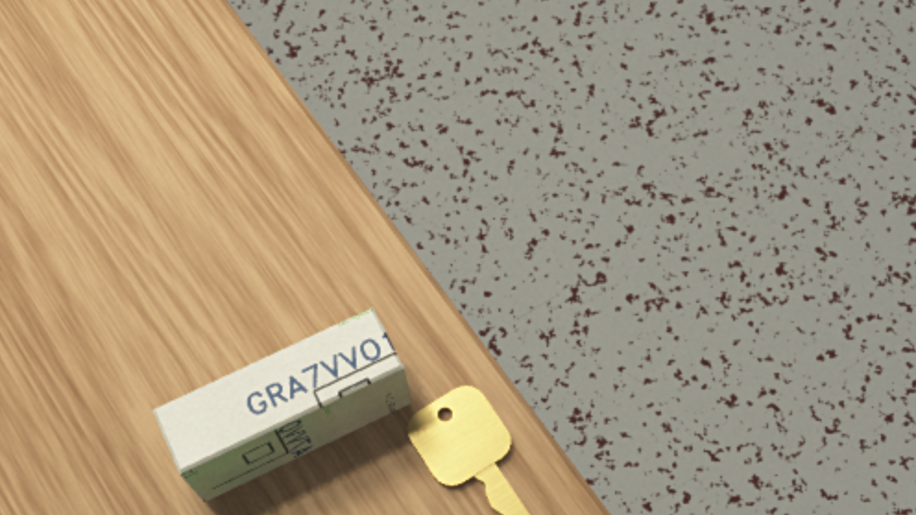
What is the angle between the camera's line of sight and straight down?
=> 25 degrees.
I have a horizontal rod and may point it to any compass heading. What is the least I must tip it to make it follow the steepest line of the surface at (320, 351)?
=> 0 degrees.
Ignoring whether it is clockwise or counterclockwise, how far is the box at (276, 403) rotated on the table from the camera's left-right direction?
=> 26 degrees.
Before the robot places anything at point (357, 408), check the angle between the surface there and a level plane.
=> 90 degrees.
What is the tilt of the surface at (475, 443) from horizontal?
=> 0 degrees.
